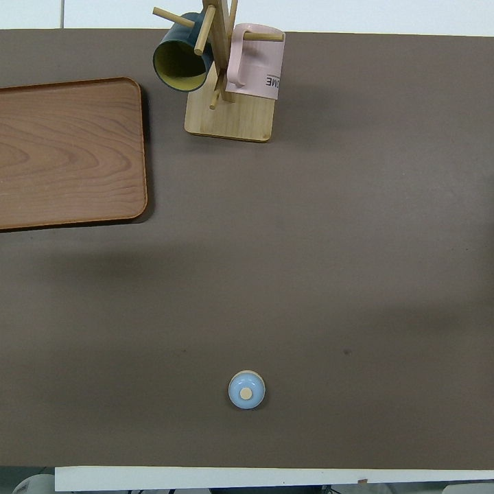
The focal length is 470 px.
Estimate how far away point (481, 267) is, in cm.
84.9
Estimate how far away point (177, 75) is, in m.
0.726
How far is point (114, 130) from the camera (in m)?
0.861
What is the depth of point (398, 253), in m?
0.850
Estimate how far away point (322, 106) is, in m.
0.880
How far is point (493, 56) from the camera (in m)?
0.885
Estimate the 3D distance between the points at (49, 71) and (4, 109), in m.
0.109
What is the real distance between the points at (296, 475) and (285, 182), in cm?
51.8
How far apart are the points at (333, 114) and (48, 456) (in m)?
0.791
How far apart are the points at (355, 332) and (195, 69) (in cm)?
52.1
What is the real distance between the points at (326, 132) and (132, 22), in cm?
42.1
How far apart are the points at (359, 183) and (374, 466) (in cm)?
50.3
